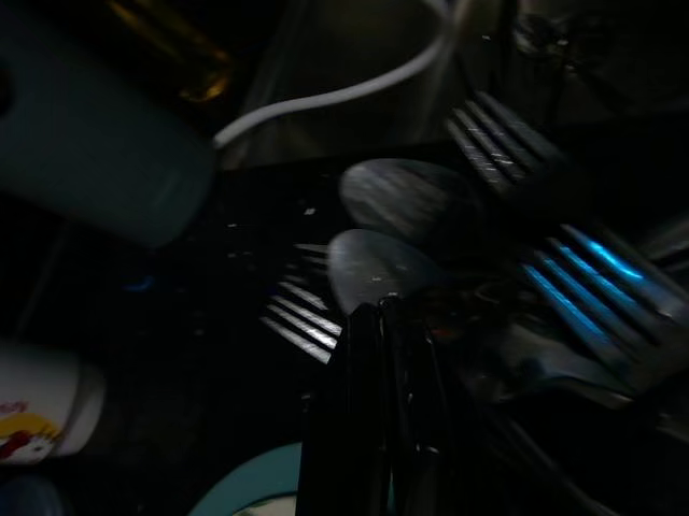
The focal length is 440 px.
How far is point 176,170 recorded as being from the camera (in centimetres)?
35.3

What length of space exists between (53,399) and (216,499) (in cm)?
18.6

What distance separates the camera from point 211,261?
32.6 centimetres

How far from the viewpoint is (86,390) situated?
1.104 feet

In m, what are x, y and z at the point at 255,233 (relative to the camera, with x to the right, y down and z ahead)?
(-0.063, -0.014, 0.301)

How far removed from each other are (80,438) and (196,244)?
0.170 m

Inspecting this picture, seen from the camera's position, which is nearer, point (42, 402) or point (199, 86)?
point (42, 402)

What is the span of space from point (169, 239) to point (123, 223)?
0.037m

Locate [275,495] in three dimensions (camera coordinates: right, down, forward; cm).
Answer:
(-3.2, 10.4, 18.9)

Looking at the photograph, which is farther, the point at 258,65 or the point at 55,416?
the point at 258,65

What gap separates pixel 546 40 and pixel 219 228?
0.396m

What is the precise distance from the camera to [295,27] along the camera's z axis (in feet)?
1.465

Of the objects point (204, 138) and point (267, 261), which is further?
point (204, 138)

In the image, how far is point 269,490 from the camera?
0.191 m

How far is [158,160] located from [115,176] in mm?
36

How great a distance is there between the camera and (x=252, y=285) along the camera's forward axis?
0.275 m

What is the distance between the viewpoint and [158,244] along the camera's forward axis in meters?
0.362

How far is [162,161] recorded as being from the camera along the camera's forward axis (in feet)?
1.130

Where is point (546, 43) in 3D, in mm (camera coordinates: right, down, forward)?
(210, -225, 468)

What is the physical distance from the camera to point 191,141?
377 mm

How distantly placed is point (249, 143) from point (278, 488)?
306 millimetres
